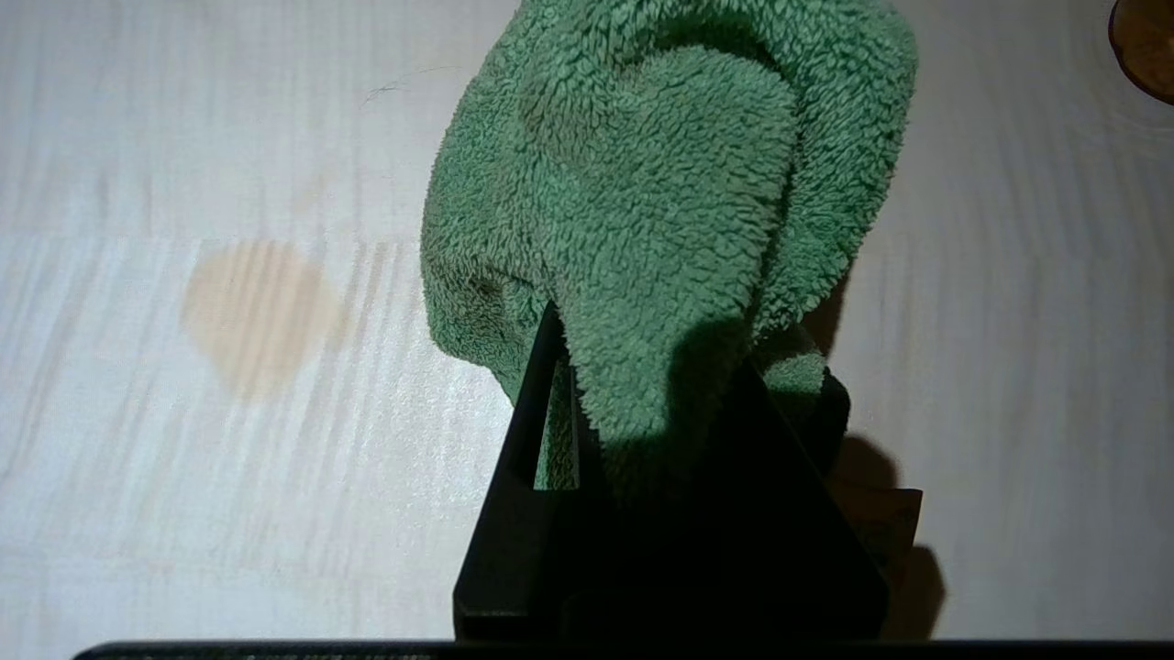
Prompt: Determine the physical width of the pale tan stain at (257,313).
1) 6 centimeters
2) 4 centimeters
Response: 1

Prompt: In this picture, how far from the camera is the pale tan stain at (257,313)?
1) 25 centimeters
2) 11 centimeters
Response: 1

